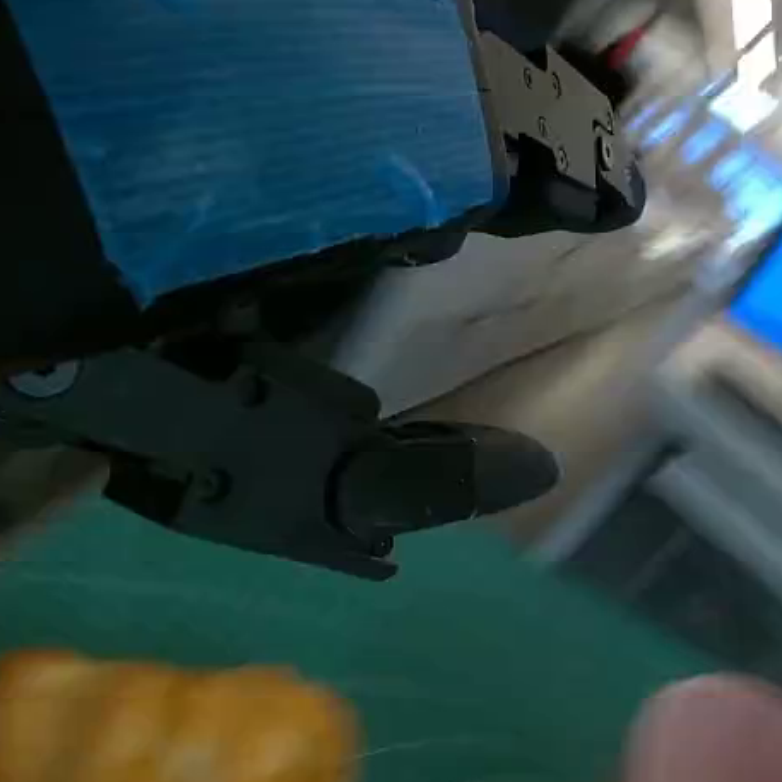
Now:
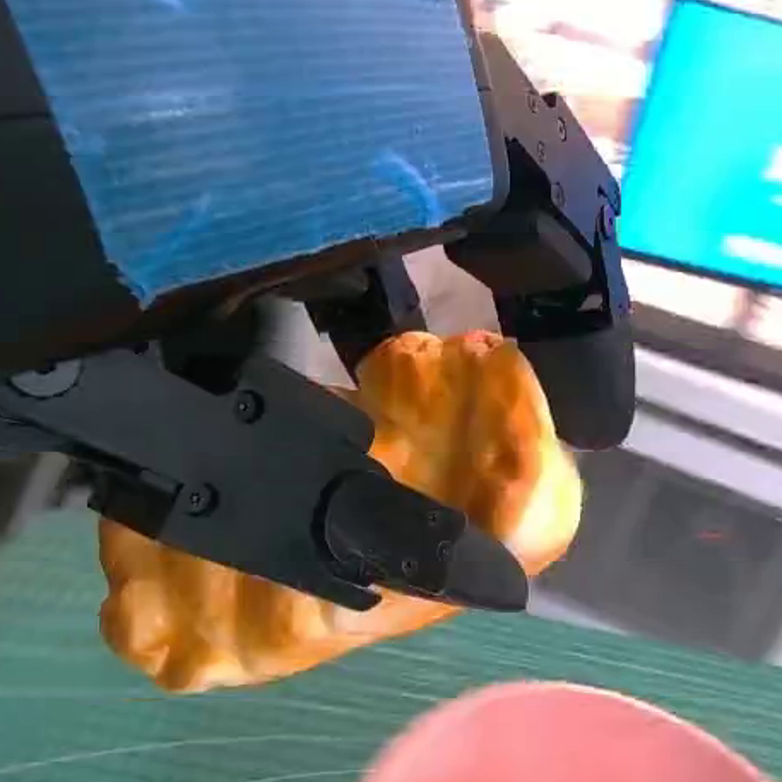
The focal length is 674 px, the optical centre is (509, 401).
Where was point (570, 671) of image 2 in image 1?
hidden
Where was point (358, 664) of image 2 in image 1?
[513, 621]
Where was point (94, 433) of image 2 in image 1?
on the gripper
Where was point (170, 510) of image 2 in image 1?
on the gripper
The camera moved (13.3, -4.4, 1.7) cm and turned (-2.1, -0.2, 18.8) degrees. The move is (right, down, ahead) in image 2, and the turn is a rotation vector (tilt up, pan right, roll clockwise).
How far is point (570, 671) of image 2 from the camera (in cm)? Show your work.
In image 1: hidden, so can't triangulate
Estimated depth ≈ 43.9 cm
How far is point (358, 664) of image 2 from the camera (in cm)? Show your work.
In image 1: (513, 621)
Lens distortion: small
Corrected for the turn = (513, 621) rotated by (2.1, 0.2, -18.8) degrees = (581, 581)
Shift in x = 581 - 358 = 223 px
Pixels from centre = 581 - 509 = 72 px
Depth = (focal length × move right - pixels from centre × move ahead) / shift = (674 × 13.3 - 72 × 1.7) / 223 = (8964.2 - 122.4) / 223 = 8841.8 / 223 = 39.6 cm
